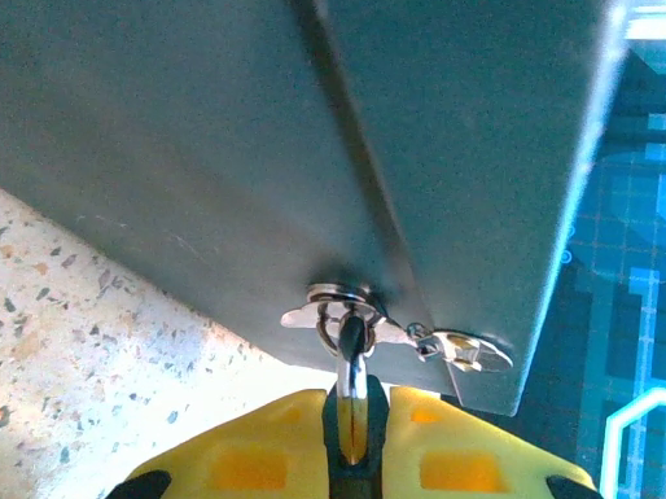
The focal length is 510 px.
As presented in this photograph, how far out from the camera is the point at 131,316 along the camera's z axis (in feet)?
0.35

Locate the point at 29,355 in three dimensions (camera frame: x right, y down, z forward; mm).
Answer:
(-50, 17, 85)

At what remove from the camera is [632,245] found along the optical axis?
64.0cm

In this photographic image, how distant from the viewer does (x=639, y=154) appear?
657 mm

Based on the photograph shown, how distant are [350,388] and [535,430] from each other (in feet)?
2.12

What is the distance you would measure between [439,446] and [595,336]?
0.65m

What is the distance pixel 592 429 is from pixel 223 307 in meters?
0.64

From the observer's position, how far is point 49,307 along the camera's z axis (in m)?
0.09

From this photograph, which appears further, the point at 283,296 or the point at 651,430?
the point at 651,430

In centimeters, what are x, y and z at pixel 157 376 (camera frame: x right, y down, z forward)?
(-4.0, 2.9, 11.6)

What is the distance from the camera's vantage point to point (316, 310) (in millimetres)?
95

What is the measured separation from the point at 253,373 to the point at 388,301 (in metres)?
0.08

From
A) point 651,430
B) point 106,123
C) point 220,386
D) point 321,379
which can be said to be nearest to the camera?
point 106,123

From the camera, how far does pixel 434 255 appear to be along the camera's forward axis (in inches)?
2.62

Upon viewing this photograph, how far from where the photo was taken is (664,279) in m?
0.62

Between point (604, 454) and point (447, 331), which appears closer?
point (447, 331)

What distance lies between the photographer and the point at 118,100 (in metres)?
0.05
